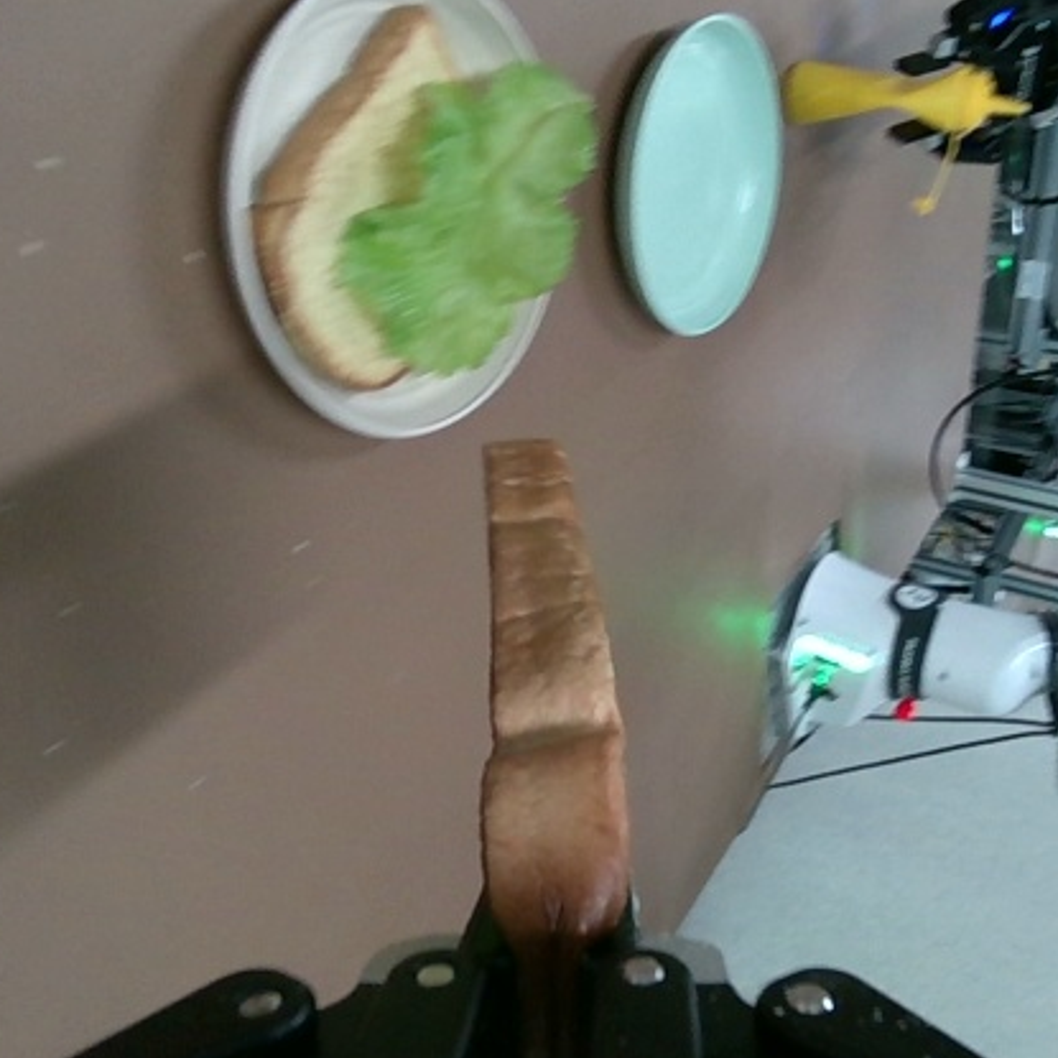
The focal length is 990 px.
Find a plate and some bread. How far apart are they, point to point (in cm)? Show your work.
Plate: pixel (702, 138), depth: about 67.2 cm
Bread: pixel (327, 172), depth: about 39.3 cm
Offset in the image plane: about 21.1 cm
Depth offset = 67.2 - 39.3 = 27.9 cm
Total distance = sqrt(offset in the image plane^2 + depth offset^2) = sqrt(21.1^2 + 27.9^2) = 35.0 cm
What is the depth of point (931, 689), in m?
1.009
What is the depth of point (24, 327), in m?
0.327
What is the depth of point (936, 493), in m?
1.654
